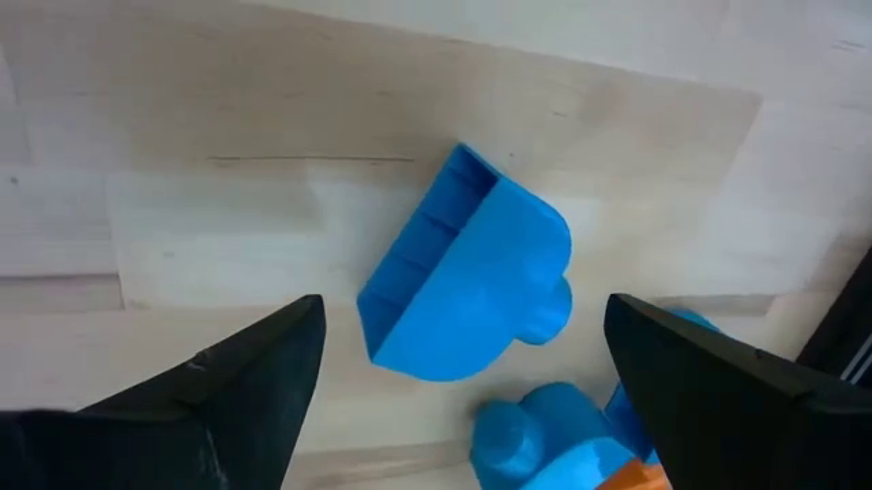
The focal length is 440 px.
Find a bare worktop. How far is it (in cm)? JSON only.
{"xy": [206, 164], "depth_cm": 11.9}
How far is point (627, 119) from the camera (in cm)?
14.9
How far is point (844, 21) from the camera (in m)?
0.155
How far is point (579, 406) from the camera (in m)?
0.194
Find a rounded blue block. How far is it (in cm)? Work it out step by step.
Location: (470, 278)
Endpoints: (417, 378), (536, 196)
Apparent size = √((536 - 417)² + (378 - 196)²) = 217 px
True size ≈ 6.3 cm
Depth = focal length × true size / apparent size = 440 × 6.3 / 217 = 12.8 cm
